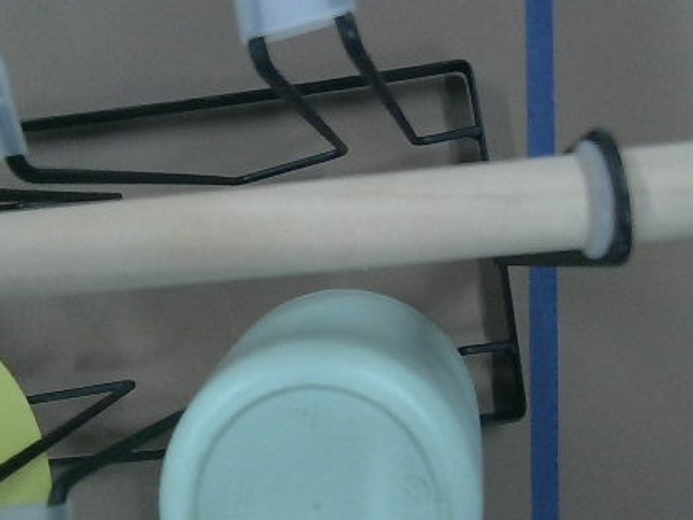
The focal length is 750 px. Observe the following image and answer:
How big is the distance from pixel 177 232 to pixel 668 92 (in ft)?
0.75

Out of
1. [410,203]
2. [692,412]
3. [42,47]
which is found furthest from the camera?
[42,47]

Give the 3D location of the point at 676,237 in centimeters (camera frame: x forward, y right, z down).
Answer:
(10.9, 4.8, -0.3)

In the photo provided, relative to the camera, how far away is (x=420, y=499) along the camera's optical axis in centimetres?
12.9

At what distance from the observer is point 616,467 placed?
28.1 centimetres

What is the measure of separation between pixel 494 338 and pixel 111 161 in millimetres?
166

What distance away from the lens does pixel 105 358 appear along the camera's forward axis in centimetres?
29.6

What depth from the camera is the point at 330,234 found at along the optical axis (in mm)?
110

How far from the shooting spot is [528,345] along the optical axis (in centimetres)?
28.4

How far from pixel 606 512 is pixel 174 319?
0.18 metres

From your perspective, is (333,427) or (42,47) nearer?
(333,427)

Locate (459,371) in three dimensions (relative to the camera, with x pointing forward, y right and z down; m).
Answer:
(0.189, 0.028, 0.028)

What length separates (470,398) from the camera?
0.18 meters

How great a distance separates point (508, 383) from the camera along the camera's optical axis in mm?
282

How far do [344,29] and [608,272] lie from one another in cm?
18.3

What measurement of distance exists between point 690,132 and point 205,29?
0.19 metres

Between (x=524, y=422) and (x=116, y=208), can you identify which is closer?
(x=116, y=208)

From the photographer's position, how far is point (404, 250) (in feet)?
0.36

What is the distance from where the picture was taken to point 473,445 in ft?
0.47

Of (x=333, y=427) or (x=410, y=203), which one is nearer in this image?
(x=410, y=203)

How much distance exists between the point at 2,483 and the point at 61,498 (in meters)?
0.05

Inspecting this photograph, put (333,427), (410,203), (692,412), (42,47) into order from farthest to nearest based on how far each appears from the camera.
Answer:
(42,47), (692,412), (333,427), (410,203)

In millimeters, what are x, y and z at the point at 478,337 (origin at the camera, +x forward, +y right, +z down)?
(283, 50, 29)
